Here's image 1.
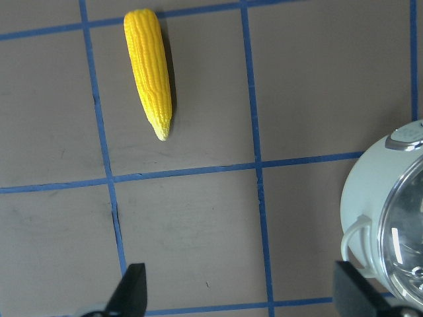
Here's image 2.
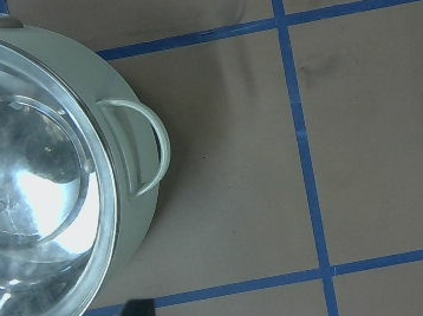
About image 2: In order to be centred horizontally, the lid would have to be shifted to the right.
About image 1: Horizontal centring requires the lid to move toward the left.
